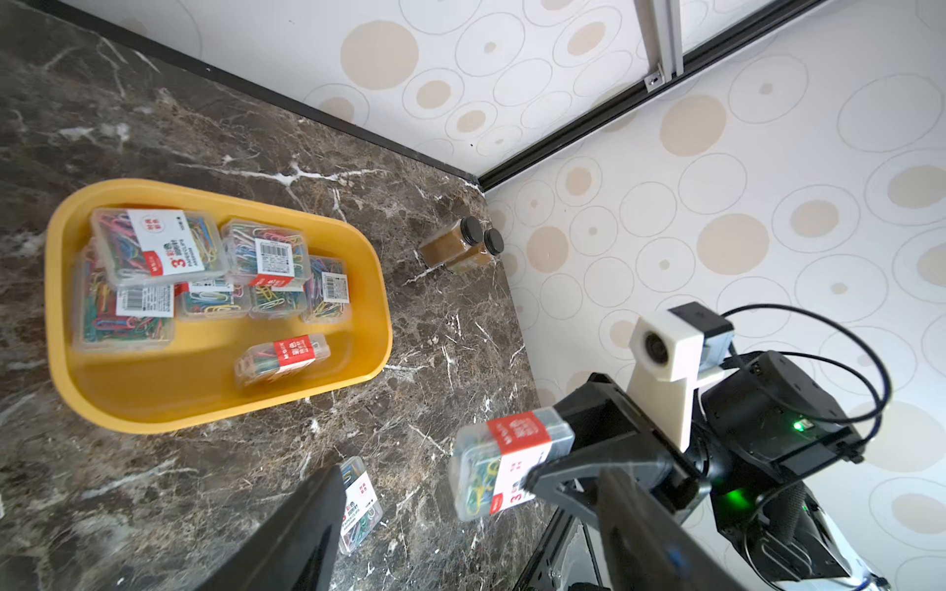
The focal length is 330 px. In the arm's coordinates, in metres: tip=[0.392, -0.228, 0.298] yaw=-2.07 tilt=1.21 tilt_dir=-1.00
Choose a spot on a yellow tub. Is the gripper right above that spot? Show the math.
Yellow tub: at (162, 390)
Going straight down, the gripper lands at: (172, 486)
Gap right in the picture ≈ -0.029 m
Gap up in the picture ≈ 0.061 m
Picture right, in the arm's axes = (cos(yaw), sin(yaw)) = (cos(-2.07), sin(-2.07)) = (-0.479, -0.878)
Picture up, in the arm's axes = (-sin(yaw), cos(yaw)) = (0.878, -0.479)
Move = gap right · picture right + gap up · picture up = -0.029 · (-0.479, -0.878) + 0.061 · (0.878, -0.479) = (0.067, -0.004) m
New position = tip + move = (0.392, -0.228) + (0.067, -0.004) = (0.459, -0.232) m
Length of the move = √(0.067² + (-0.004)²) = 0.067 m
Lined up (within 0.02 m)? 0.067 ≥ 0.02, so no
